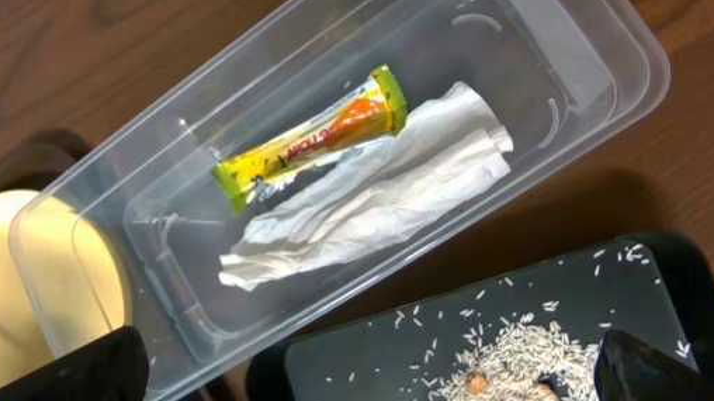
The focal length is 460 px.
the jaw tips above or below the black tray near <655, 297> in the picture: Below
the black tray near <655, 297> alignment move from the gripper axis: Right 0.17 m, then down 0.09 m
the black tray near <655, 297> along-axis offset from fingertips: 0.15 m
